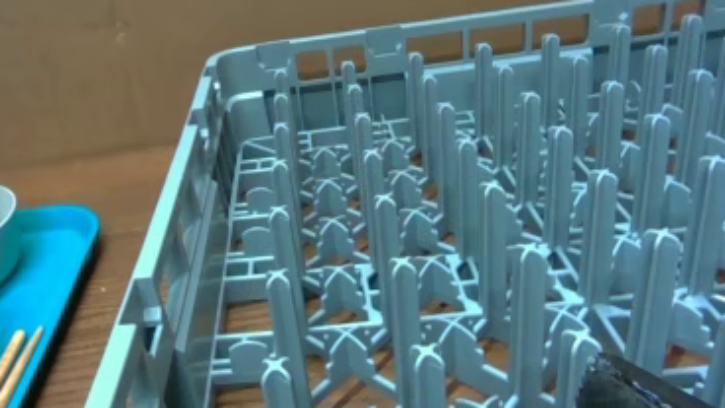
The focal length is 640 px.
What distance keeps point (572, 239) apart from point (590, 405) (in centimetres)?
33.6

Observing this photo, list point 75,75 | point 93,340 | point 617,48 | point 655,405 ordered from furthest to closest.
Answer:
point 75,75 → point 617,48 → point 93,340 → point 655,405

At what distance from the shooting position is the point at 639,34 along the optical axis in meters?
0.553

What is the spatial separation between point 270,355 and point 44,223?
0.260m

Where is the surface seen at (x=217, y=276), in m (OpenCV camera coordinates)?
(-0.088, 0.044, 0.382)

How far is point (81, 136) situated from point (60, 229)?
15.6cm

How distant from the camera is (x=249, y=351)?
33.8cm

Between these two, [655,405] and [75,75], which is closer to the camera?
[655,405]

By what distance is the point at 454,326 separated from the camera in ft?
1.104

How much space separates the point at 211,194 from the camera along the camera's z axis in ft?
1.277

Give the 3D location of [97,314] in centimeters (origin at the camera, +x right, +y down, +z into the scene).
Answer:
(-17.3, 7.3, 40.5)

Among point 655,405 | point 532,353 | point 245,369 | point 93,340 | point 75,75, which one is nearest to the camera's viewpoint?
point 655,405

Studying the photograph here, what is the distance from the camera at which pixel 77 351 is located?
37.7 cm

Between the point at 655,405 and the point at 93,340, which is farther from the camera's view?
the point at 93,340

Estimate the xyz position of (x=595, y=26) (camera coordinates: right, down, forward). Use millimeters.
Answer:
(181, -140, 522)

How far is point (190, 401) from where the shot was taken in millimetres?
280

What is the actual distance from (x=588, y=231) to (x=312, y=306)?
6.39 inches

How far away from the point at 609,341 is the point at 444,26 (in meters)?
0.280

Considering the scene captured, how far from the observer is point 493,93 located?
517 millimetres

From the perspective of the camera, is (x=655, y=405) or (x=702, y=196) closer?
(x=655, y=405)

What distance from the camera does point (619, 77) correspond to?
1.711 feet

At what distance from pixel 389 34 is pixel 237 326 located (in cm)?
27.1

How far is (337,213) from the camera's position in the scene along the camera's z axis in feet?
1.550
